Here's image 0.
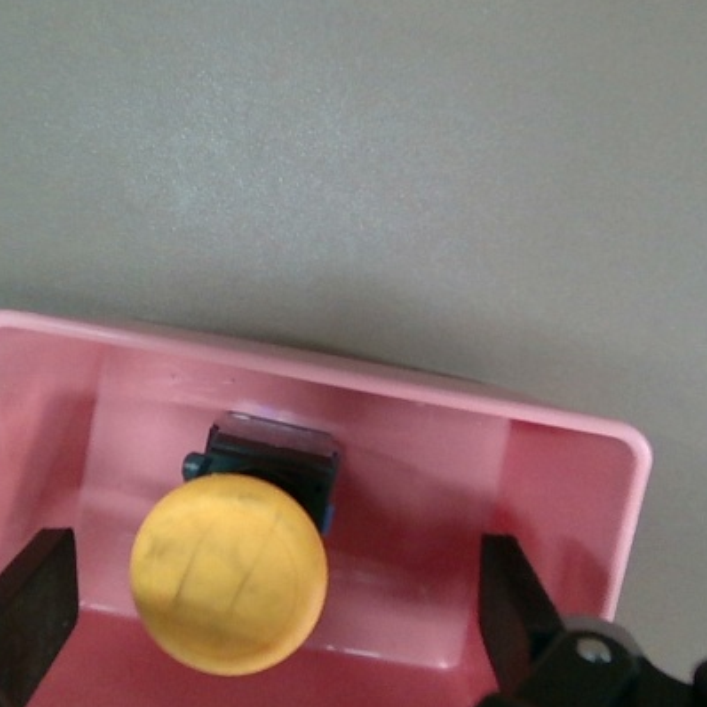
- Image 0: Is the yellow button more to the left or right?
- left
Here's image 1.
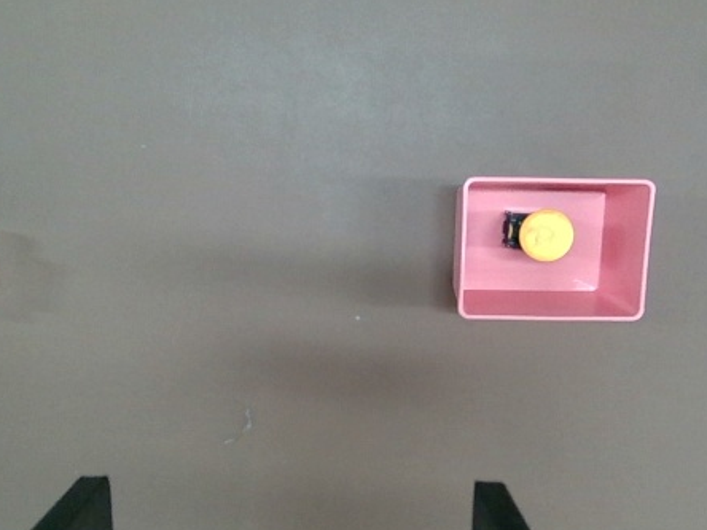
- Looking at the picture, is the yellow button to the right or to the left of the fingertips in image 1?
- right
